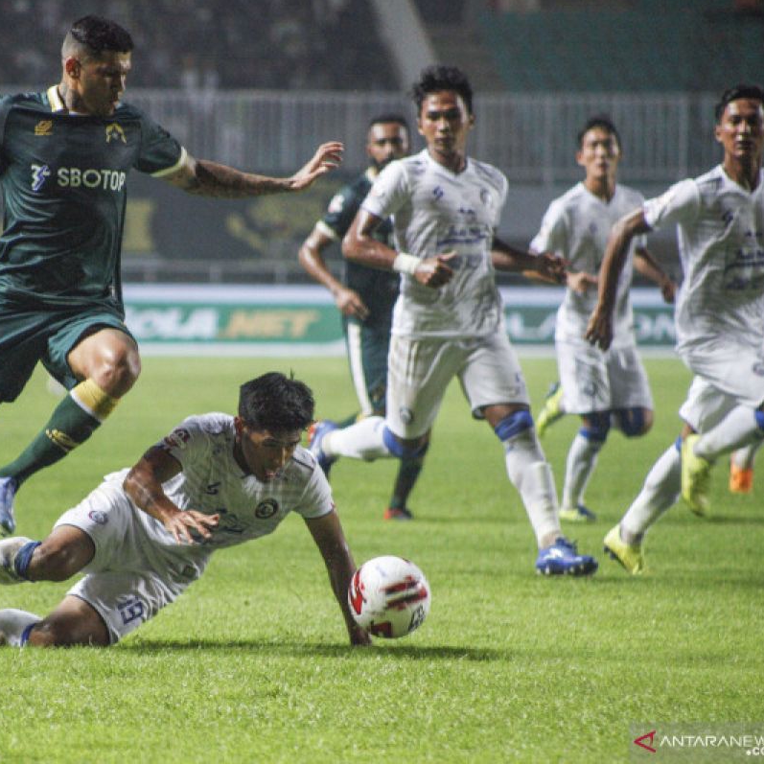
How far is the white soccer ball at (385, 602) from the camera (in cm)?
1107.0
